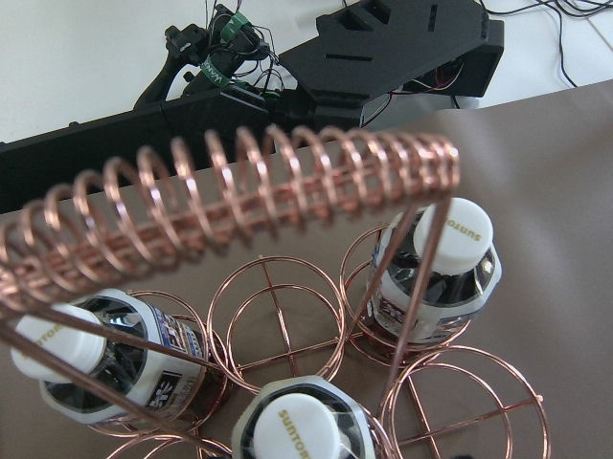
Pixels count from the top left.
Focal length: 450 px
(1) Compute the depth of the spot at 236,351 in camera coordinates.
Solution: 38.0 cm
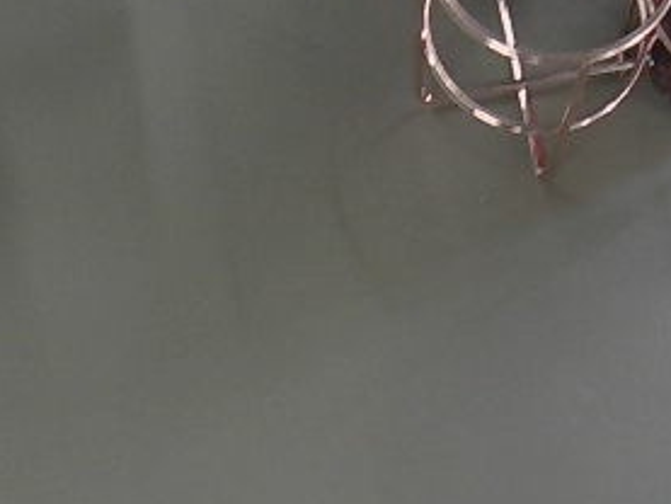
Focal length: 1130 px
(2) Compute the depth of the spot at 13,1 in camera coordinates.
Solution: 49.7 cm
